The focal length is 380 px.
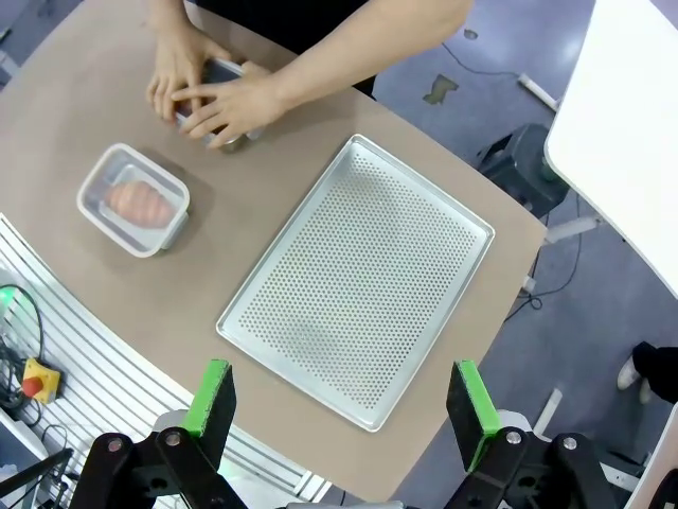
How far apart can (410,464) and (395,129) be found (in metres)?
0.588

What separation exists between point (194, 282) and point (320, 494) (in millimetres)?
494

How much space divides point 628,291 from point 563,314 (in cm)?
52.3

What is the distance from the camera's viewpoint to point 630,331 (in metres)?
1.625

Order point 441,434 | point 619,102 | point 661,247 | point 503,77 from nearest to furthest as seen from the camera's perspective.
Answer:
point 661,247 → point 619,102 → point 441,434 → point 503,77

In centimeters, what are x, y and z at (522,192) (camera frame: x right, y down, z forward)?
(65.6, -24.7, 125.2)

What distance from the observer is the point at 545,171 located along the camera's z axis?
119.8 centimetres

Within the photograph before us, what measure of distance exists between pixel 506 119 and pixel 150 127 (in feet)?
5.531

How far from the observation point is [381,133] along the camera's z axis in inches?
25.83

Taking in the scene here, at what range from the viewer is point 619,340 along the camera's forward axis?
1608 mm

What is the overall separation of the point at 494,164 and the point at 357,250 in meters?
0.945

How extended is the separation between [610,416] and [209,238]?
2.090m

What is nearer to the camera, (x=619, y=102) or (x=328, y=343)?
(x=328, y=343)

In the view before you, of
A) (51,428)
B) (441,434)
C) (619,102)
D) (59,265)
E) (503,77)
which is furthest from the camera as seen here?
(503,77)

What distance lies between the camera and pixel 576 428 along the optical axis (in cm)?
152.3

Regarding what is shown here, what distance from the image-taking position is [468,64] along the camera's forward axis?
1738 mm

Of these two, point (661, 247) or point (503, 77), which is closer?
point (661, 247)

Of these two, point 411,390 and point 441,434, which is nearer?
point 411,390

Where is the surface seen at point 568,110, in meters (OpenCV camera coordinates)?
(0.525, -0.345, 0.723)

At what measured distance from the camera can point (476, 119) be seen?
1694 mm

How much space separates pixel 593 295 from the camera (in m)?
1.620

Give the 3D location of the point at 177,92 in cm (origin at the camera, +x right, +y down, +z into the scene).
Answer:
(-25.8, -26.8, 53.1)

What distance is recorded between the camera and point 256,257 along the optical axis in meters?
0.603
